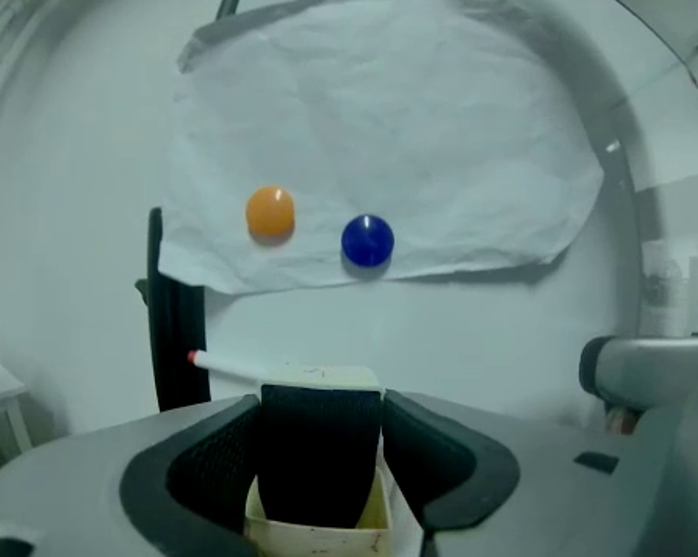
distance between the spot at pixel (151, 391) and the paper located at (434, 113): 11.4 inches
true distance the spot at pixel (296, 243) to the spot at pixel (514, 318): 5.7 inches
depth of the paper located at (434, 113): 4.9 inches
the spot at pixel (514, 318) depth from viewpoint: 5.5 inches
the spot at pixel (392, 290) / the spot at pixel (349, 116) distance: 4.2 inches
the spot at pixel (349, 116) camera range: 4.9 inches
